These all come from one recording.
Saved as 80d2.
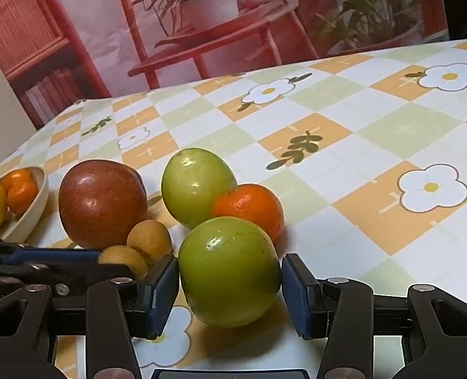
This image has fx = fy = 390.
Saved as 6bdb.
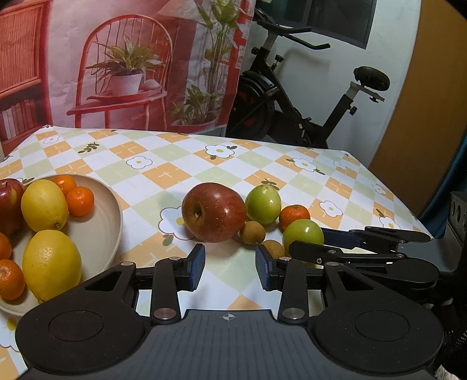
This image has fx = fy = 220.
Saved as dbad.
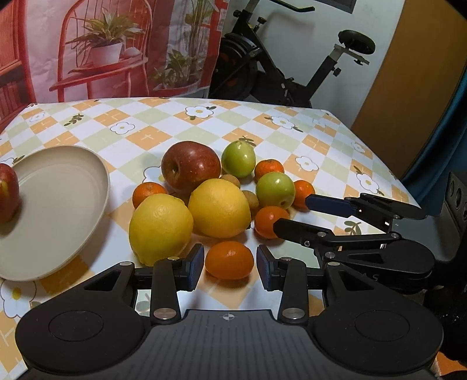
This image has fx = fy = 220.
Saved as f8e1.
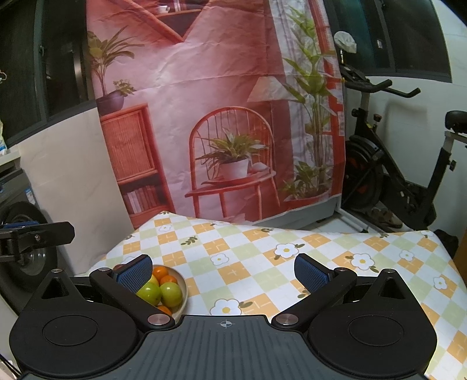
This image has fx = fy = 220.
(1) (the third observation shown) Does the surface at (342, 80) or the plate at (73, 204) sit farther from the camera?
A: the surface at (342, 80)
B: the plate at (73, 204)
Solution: A: the surface at (342, 80)
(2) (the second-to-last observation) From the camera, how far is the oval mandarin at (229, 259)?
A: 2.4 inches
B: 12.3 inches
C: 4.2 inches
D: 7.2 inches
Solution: D: 7.2 inches
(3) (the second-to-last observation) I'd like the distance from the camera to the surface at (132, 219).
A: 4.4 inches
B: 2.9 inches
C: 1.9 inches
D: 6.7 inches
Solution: D: 6.7 inches
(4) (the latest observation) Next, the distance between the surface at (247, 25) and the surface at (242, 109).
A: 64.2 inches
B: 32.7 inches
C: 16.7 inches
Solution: C: 16.7 inches
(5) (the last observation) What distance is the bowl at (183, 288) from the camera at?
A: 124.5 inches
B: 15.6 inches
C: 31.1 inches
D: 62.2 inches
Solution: B: 15.6 inches
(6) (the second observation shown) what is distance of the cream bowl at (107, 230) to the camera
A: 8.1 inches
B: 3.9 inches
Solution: A: 8.1 inches
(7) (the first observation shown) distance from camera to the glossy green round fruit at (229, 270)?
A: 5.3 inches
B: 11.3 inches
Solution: A: 5.3 inches
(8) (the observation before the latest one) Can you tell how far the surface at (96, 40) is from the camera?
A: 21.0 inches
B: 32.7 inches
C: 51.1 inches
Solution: A: 21.0 inches
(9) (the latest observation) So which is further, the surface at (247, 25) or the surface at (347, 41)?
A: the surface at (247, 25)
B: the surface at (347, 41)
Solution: B: the surface at (347, 41)
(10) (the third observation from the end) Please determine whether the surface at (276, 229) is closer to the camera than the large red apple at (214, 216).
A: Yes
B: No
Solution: B: No
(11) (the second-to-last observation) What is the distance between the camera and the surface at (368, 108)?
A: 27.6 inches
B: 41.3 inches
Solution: A: 27.6 inches
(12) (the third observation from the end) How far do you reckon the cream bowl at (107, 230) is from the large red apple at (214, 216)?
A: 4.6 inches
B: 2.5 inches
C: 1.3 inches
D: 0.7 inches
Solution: A: 4.6 inches
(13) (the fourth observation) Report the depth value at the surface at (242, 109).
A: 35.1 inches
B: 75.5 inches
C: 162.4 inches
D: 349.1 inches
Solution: A: 35.1 inches
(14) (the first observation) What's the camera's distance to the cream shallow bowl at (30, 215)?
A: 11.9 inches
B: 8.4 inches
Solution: A: 11.9 inches
